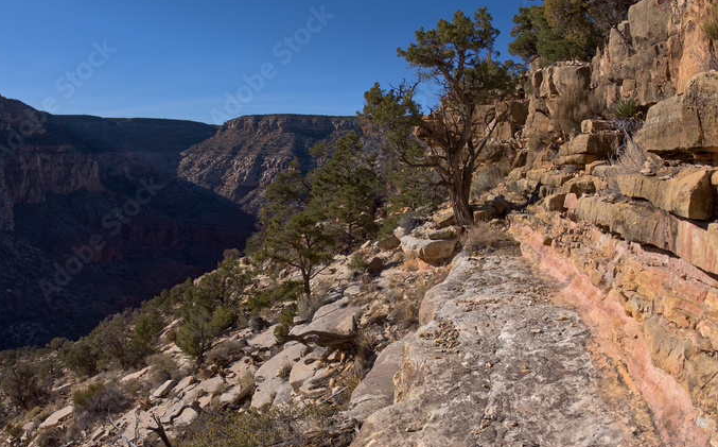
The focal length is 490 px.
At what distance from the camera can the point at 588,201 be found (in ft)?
20.6

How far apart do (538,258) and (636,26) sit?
5.66 metres

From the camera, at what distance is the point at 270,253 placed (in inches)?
639

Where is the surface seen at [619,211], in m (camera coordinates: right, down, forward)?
(2.58, -0.10, 5.03)

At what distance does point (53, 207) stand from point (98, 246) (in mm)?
9449

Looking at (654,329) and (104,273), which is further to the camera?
(104,273)

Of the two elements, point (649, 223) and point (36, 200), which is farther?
point (36, 200)

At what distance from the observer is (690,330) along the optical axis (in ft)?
11.6

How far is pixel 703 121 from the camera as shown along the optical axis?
356 centimetres

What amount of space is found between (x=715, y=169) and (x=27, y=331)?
52860mm

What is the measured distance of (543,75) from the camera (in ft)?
50.7

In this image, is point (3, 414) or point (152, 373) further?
point (3, 414)

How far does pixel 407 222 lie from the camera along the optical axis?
14.4 meters

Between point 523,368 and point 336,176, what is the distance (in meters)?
18.0

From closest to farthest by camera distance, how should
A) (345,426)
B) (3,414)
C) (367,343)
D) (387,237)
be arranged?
(345,426) < (367,343) < (387,237) < (3,414)

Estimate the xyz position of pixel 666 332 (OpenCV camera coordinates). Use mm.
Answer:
(2281, 824, 3726)

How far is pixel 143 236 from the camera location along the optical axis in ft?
250

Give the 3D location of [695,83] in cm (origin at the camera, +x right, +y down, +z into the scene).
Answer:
(236, -97, 367)

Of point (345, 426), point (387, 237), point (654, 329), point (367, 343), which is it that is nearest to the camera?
point (654, 329)

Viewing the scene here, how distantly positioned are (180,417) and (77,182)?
7588 centimetres

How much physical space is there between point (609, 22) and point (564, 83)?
3185 mm

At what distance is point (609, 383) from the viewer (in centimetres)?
412

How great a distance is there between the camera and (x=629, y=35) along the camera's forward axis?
40.9 feet
